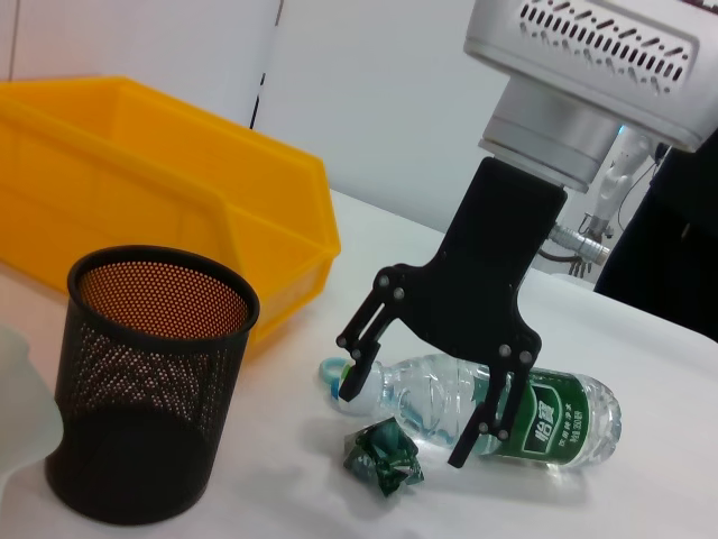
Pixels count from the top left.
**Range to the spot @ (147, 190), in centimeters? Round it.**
40 cm

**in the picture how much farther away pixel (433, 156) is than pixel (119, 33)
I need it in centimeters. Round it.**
28 cm

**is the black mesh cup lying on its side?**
no, it's standing upright.

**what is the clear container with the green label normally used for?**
holding drinking water

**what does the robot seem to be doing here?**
picking up items from the table

